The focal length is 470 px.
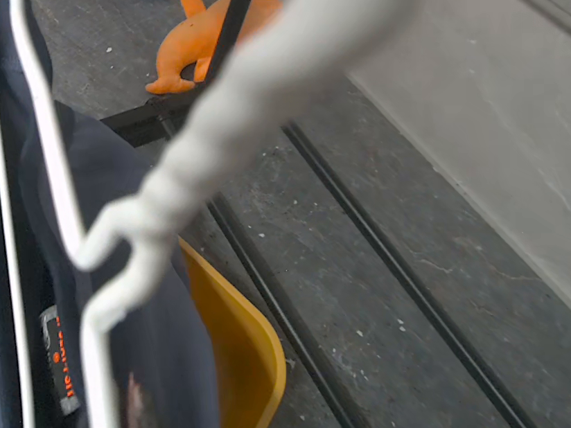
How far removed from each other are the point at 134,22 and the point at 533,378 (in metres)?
0.64

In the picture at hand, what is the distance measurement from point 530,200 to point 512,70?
0.501ft

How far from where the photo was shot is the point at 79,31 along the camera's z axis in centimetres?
61.9

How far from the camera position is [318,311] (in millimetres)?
569

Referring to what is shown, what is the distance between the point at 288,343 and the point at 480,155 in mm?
366

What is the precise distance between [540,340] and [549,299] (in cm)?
5.8

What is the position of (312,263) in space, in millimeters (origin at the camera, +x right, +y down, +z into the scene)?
(23, 51, 593)

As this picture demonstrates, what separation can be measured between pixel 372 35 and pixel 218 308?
42.6cm

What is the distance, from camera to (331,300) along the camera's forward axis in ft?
1.91

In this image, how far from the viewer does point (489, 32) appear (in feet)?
2.13

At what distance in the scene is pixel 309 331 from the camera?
55.0cm

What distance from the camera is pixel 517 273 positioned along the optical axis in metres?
0.70

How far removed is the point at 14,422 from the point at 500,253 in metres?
0.68

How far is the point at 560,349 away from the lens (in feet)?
2.20

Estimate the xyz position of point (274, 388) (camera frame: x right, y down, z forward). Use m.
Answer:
(-0.016, 0.137, 0.441)

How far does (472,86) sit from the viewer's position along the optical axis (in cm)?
68.8

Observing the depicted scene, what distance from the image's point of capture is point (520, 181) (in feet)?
2.30

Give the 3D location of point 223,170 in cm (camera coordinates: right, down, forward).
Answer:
(-1.0, -0.7, 7.8)
